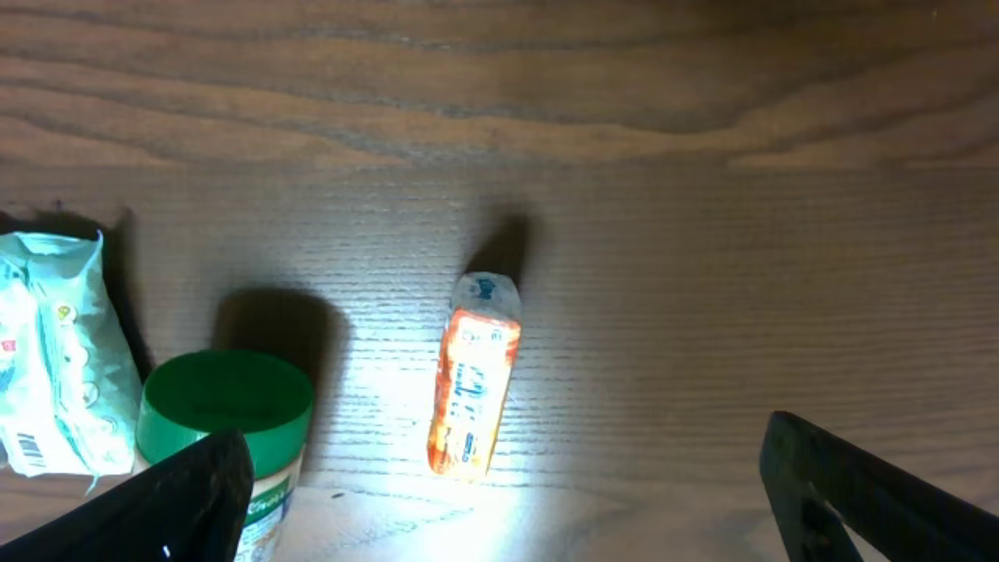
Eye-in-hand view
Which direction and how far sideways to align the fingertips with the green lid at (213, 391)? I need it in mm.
Left by 117 mm
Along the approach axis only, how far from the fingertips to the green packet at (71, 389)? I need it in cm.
11 cm
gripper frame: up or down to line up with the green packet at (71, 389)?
Down
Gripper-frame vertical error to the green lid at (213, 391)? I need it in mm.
Down by 57 mm
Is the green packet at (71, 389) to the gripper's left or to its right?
Left
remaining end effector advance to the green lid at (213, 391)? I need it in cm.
10 cm
